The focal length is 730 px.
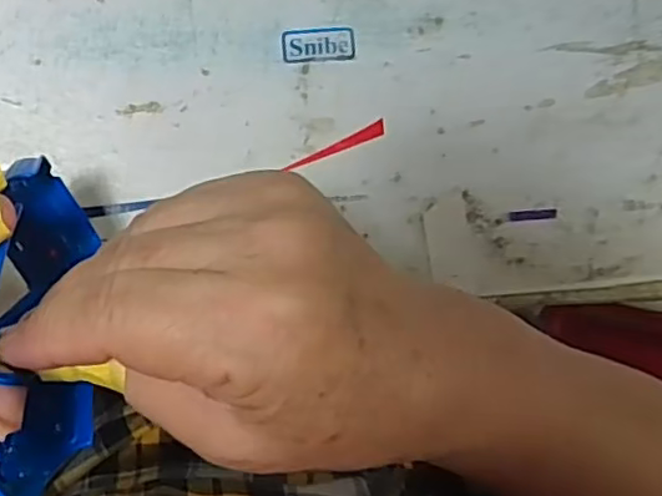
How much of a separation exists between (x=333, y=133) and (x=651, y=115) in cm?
14.4

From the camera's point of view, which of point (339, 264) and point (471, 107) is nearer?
point (339, 264)

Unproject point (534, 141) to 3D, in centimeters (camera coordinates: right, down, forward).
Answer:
(8.9, -4.9, 35.2)

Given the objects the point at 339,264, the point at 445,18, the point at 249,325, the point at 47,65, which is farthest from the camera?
the point at 445,18

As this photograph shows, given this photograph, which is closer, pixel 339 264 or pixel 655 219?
pixel 339 264

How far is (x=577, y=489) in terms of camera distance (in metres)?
0.231

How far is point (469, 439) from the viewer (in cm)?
21.4

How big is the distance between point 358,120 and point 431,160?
38 mm

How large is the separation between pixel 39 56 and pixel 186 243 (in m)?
0.179

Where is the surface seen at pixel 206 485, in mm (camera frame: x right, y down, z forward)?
(-47, 87, 273)

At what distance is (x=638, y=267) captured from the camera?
0.360 metres

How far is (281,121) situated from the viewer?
327mm

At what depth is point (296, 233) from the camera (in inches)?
6.97

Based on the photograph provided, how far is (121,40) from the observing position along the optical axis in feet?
1.025

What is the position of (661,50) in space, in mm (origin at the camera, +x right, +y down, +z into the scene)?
(146, -91, 360)

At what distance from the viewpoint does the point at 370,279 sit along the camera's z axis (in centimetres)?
19.3

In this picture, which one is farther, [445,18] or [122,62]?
[445,18]

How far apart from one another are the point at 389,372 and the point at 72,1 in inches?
8.83

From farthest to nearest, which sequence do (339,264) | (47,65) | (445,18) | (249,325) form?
(445,18)
(47,65)
(339,264)
(249,325)

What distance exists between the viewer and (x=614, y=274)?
0.359m

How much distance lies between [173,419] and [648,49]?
0.932 feet

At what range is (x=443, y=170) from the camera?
34.3 cm

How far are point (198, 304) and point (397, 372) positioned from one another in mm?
56
